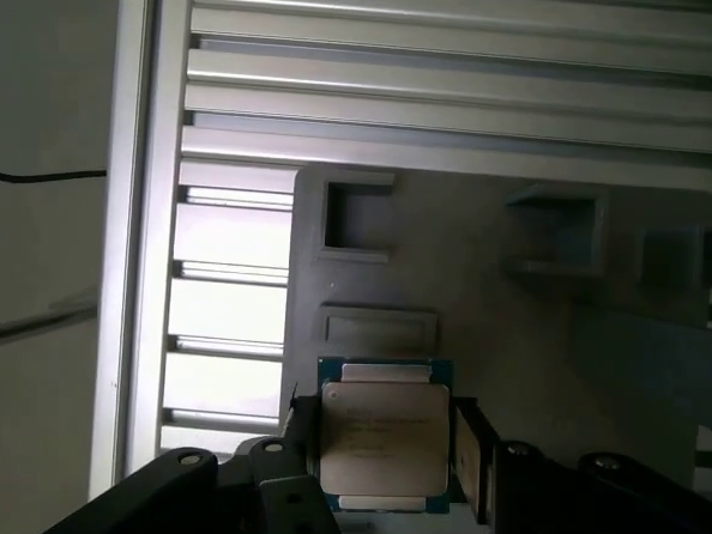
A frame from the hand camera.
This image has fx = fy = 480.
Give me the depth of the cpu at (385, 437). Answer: Around 155 millimeters.
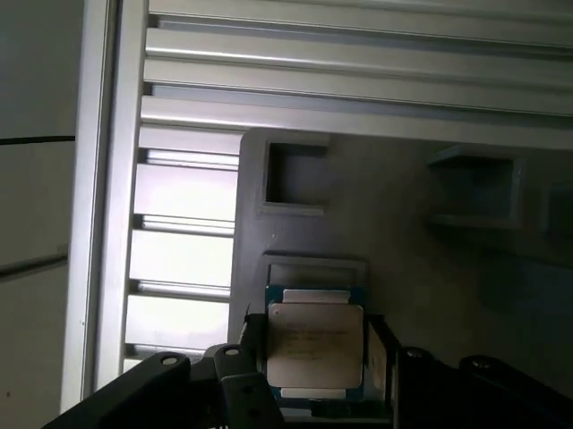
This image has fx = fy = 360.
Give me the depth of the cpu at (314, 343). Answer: Around 155 millimeters.
